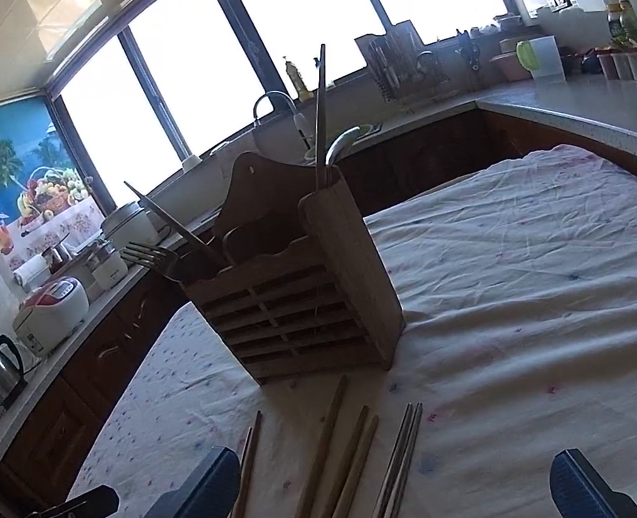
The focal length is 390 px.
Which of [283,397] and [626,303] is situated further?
[283,397]

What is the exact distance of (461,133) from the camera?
1208 millimetres

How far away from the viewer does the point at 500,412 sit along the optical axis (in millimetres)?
185

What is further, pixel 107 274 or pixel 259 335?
pixel 107 274

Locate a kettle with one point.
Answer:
(2,362)

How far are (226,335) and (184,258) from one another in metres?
0.076

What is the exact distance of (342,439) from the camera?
0.234 m

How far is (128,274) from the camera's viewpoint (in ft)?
5.549

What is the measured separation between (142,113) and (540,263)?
2380mm

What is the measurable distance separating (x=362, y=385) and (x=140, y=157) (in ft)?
7.759

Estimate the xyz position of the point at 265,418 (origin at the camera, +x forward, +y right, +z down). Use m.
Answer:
(0.295, -0.047, 0.127)

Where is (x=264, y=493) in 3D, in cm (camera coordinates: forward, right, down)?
(22.1, -4.2, 15.2)

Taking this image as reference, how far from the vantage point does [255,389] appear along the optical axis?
340mm

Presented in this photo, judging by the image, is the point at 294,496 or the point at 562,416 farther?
the point at 294,496

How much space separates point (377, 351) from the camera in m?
0.268

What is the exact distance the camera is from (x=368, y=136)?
131.2 centimetres

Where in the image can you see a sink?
[363,132]

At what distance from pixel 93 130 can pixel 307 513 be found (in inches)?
105.40

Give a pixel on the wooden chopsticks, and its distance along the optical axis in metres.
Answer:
[331,502], 0.188 metres

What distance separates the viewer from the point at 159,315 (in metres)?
1.503
